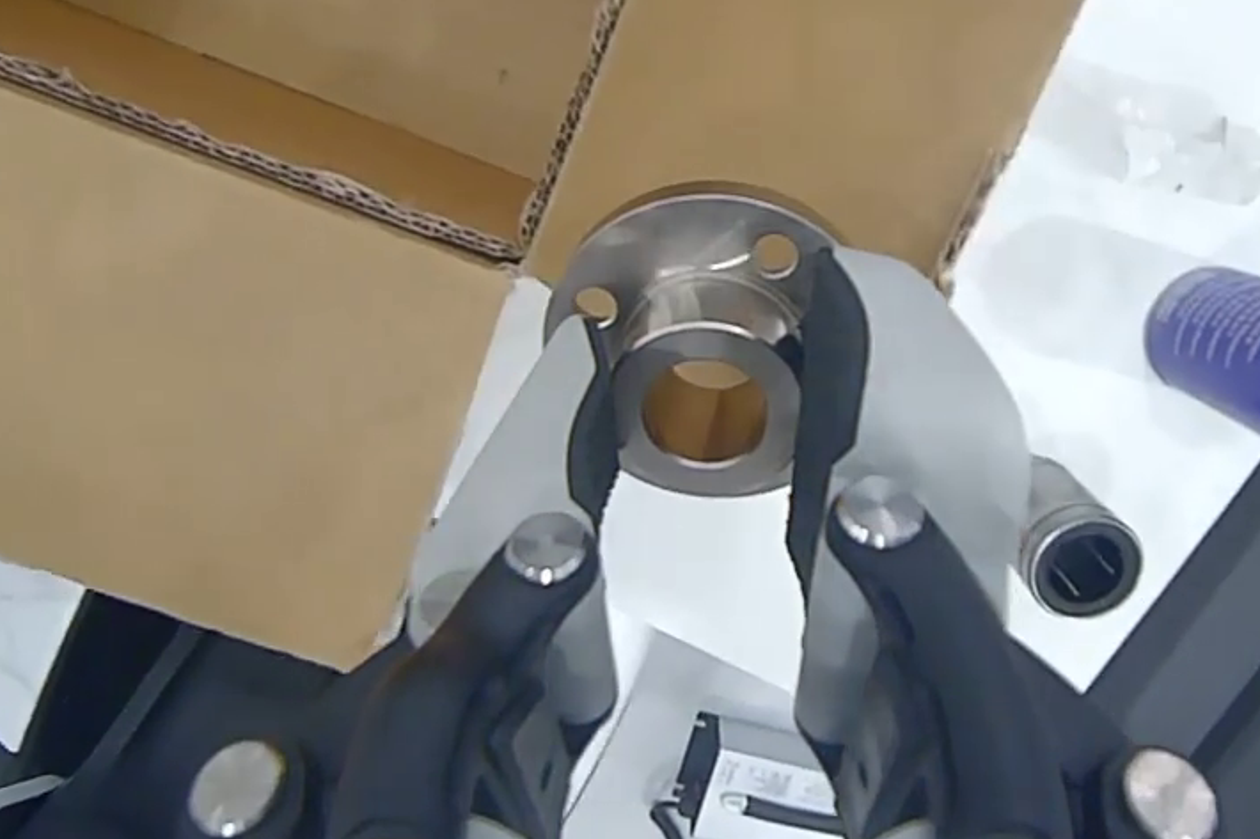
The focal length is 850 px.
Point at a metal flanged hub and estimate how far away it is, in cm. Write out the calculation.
Pixel: (694, 286)
Edge pixels: (653, 483), (705, 191)
Size in the image = √((705 - 653)² + (483 - 191)²) = 297 px
Real size ≈ 4.8 cm
Distance from the camera = focal length × real size / size in the image = 850 × 4.8 / 297 = 13.7 cm
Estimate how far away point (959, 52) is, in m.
0.159
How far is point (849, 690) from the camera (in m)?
0.089
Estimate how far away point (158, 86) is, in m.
0.272
